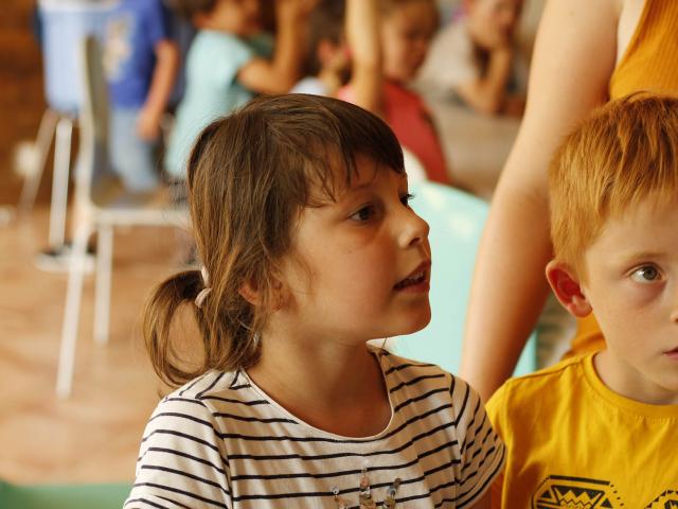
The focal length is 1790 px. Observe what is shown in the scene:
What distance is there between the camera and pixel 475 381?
204 centimetres

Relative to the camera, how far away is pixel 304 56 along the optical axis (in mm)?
7220

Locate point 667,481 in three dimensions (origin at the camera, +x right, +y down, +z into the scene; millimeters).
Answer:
(302, 209, 1644)

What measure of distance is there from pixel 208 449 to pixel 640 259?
0.41 metres

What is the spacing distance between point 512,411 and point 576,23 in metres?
0.46

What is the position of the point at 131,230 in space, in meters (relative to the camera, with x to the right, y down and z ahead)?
(-1.08, -0.12, 9.35)

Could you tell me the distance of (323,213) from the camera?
5.09 ft

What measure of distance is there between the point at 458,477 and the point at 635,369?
195 mm

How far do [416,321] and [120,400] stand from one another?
4141 mm

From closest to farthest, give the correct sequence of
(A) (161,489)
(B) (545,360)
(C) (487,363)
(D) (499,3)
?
1. (A) (161,489)
2. (C) (487,363)
3. (B) (545,360)
4. (D) (499,3)

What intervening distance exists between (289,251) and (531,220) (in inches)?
20.4

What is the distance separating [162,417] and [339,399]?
0.21 m

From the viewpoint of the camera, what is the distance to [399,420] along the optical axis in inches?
65.0

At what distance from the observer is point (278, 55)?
7.14 metres

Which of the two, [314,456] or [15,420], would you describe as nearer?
[314,456]

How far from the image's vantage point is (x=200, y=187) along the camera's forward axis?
1637 millimetres

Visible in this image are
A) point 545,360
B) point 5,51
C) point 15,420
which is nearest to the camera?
point 545,360

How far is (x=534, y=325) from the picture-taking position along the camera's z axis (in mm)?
2100

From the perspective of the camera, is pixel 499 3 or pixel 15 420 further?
pixel 499 3

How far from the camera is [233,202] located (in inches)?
62.8

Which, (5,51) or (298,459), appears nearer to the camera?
(298,459)

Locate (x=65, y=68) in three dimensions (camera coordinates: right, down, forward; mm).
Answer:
(-1222, -830, 7980)

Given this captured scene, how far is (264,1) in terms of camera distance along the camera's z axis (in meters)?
7.50
